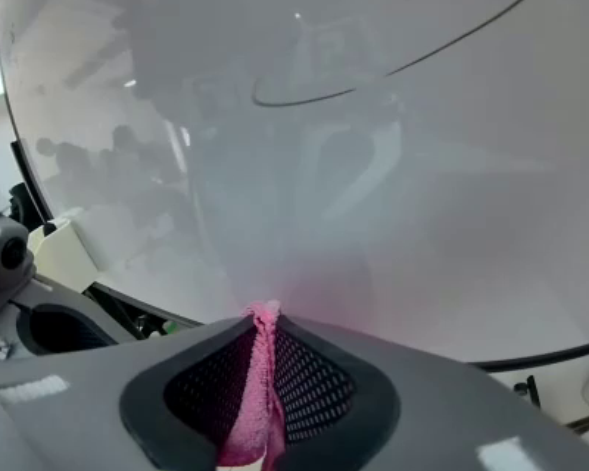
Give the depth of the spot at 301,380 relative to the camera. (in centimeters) 8.7 centimeters
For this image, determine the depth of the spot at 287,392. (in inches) 3.7 inches
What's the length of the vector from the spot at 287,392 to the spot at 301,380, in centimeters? 1.5 centimeters
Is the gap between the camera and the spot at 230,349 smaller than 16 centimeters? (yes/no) yes
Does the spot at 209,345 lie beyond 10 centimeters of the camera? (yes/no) no
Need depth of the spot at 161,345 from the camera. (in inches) 2.7 inches
